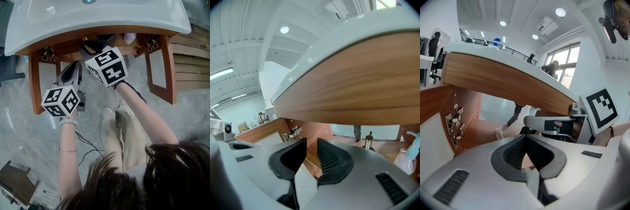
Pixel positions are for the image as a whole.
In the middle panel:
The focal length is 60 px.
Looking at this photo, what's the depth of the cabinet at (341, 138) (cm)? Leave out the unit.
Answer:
33.9
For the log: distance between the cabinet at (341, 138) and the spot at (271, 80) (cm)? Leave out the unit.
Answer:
404.2
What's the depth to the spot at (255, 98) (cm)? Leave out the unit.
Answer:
388.5
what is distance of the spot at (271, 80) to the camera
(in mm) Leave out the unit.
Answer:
2977
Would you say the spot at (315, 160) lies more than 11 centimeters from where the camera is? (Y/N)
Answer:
Y
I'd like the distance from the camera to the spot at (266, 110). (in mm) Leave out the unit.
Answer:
713
